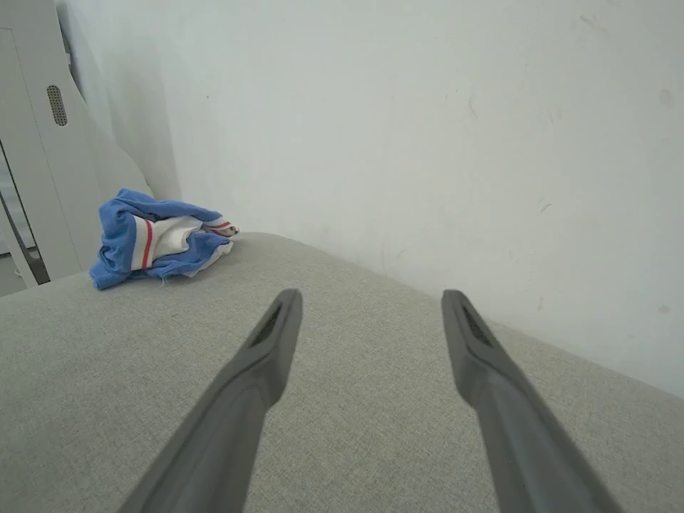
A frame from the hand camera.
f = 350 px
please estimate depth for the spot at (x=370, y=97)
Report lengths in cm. 54.6 cm.
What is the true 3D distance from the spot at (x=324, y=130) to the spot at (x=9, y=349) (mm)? 508 mm.
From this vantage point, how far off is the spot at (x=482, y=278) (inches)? 19.9 in.
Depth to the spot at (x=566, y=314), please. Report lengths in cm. 43.6 cm.
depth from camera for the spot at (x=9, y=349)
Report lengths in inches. 13.1 in.
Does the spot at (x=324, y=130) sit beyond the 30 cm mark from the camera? Yes.
